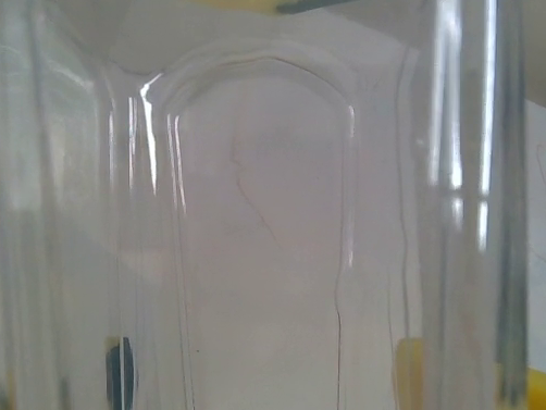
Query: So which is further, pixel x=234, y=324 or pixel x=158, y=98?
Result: pixel x=158, y=98
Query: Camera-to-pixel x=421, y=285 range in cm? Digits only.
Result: 31
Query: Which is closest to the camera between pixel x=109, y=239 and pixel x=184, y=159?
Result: pixel x=109, y=239
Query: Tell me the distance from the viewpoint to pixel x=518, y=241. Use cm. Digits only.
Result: 34
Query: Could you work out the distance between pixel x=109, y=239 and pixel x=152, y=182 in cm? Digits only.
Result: 6
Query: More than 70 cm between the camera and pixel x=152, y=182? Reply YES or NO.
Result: NO
